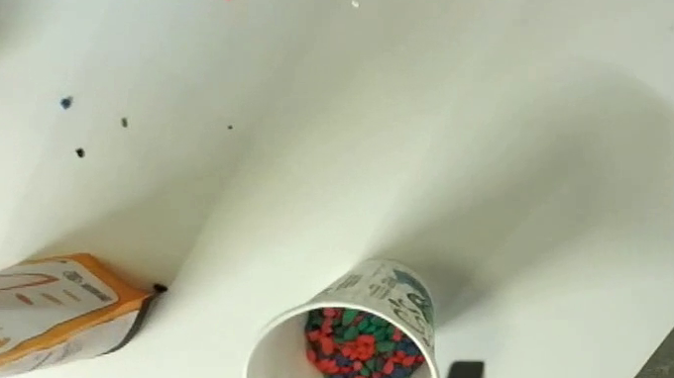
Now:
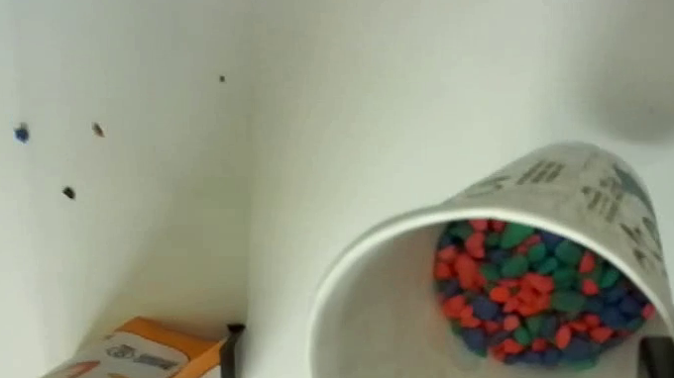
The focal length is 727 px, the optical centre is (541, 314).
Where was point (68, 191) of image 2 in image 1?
[80, 151]
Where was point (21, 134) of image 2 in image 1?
[65, 102]
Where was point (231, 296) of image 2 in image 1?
[163, 263]
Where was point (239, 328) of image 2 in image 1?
[162, 289]
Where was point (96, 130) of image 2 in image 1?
[123, 122]
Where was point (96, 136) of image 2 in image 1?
[121, 125]
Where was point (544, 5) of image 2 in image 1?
[455, 169]
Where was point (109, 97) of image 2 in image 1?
[142, 106]
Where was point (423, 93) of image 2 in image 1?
[359, 188]
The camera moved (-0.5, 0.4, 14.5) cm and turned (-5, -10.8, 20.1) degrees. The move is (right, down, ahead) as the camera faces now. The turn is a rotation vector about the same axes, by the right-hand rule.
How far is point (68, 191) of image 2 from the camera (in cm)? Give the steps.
Match in image 1: (80, 151)
Lens distortion: small
Without the rotation = (80, 151) rotated by (5, 10.8, -20.1) degrees = (212, 237)
Disparity in x = 212 - 68 = 144 px
Pixels from centre = 212 - 541 = -329 px
Depth = (focal length * move right - pixels from centre * move ahead) / disparity = (727 * (-0.5) - (-329) * 14.5) / 144 = (-363.5 - (-4770.5)) / 144 = 4407 / 144 = 30.6 cm
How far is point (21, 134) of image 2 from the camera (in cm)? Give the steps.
Match in image 1: (65, 102)
Lens distortion: small
Without the rotation = (65, 102) rotated by (5, 10.8, -20.1) degrees = (184, 199)
Disparity in x = 184 - 21 = 163 px
Pixels from centre = 184 - 541 = -357 px
Depth = (focal length * move right - pixels from centre * move ahead) / disparity = (727 * (-0.5) - (-357) * 14.5) / 163 = (-363.5 - (-5176.5)) / 163 = 4813 / 163 = 29.5 cm
